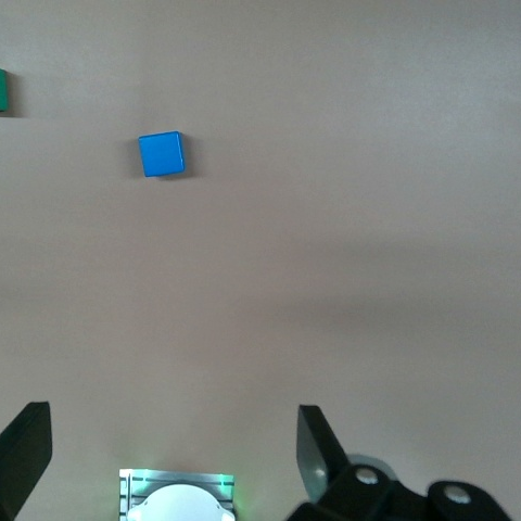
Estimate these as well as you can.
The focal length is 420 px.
In reality, the blue block at (162, 149) is 5.2cm wide.
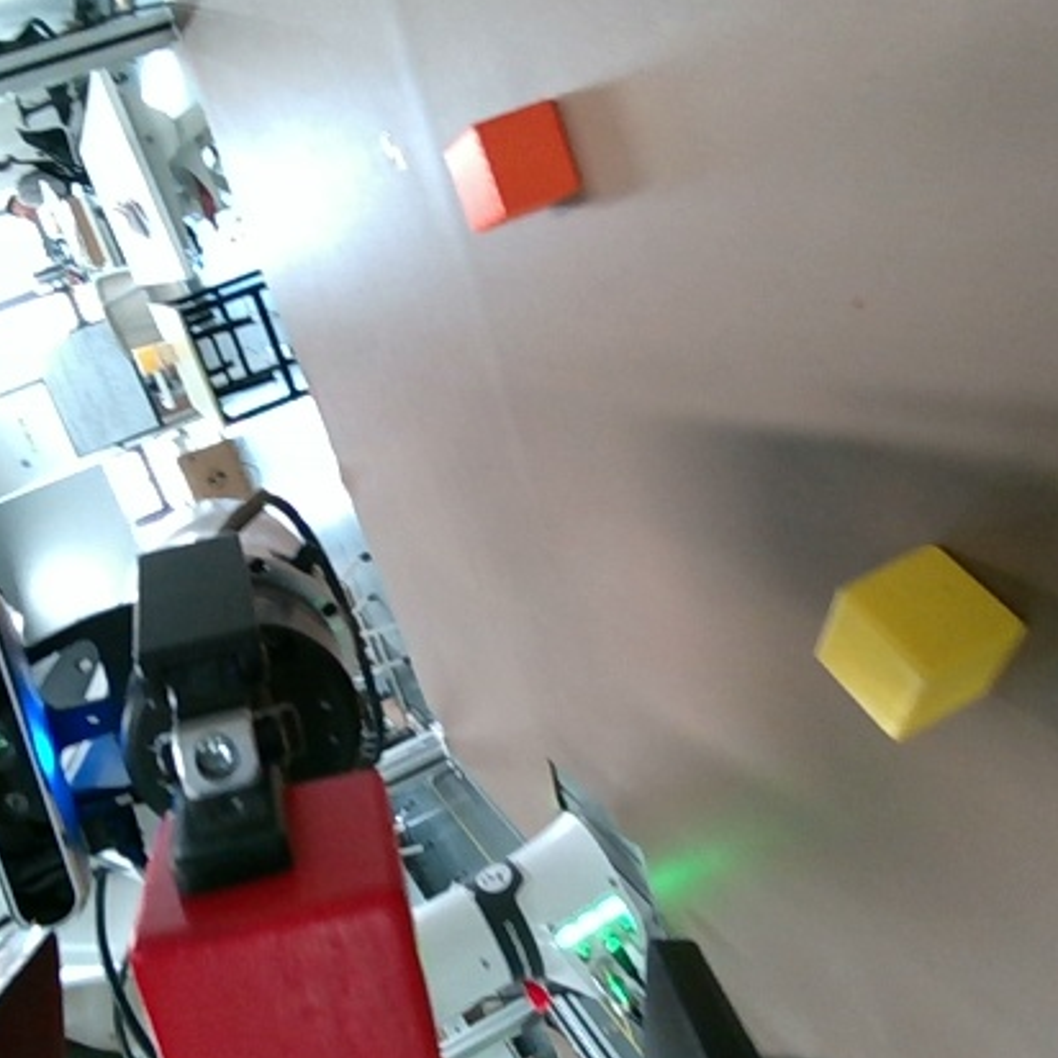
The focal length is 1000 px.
In reality, the block at (918, 640) is 6.4cm wide.
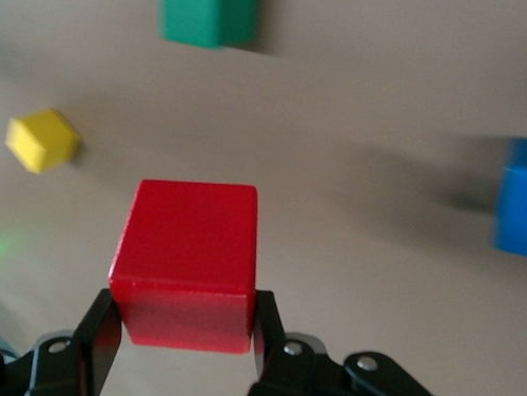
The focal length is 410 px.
In reality, the yellow cube is 7.0cm wide.
